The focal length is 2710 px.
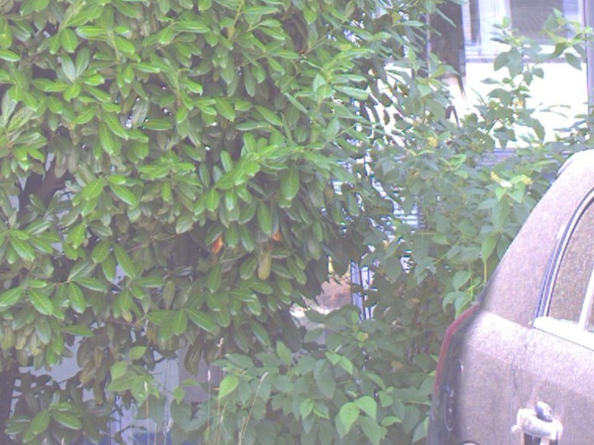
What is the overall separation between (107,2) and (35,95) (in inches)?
15.0

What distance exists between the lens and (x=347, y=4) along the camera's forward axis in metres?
8.76

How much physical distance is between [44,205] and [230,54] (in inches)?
74.4

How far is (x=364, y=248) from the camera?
9.38m

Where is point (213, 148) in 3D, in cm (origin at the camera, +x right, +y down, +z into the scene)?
(-26, -23, 849)

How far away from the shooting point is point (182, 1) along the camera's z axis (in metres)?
8.36

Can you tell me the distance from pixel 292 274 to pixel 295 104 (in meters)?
0.58

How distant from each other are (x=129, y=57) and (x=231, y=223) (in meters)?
0.61

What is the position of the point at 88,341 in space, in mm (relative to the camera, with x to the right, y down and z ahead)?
(-675, 383, 8778)

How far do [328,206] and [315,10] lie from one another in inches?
25.0

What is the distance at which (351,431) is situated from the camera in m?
8.81

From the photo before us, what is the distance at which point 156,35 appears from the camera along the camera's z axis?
8382mm

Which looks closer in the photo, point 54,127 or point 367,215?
point 54,127

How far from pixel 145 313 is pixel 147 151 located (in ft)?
2.09

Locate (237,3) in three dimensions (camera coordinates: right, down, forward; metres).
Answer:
(-0.19, -0.69, 8.58)

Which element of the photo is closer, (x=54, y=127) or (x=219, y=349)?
(x=54, y=127)

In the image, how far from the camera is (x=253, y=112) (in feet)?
28.3

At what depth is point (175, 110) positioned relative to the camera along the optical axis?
27.7 feet

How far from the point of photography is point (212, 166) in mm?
8582

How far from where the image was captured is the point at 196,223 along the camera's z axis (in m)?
8.57
